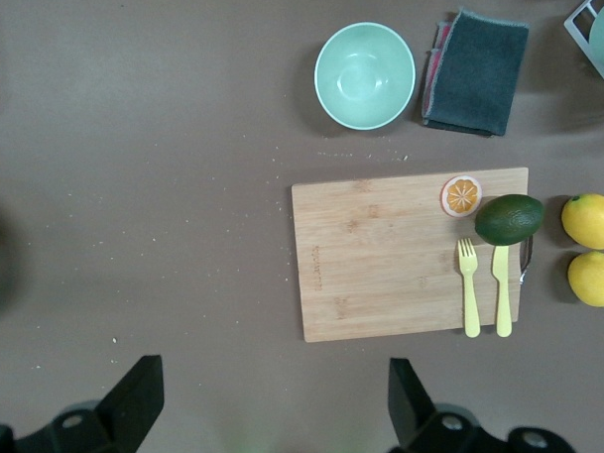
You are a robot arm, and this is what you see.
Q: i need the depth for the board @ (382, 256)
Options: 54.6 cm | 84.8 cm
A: 54.6 cm
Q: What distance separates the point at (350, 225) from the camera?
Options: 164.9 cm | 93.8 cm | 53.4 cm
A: 53.4 cm
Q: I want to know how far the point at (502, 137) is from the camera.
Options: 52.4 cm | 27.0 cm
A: 52.4 cm
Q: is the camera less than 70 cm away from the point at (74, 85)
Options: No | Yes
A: Yes
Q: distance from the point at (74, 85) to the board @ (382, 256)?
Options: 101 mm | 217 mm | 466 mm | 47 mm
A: 466 mm
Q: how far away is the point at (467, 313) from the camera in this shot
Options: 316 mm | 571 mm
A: 571 mm
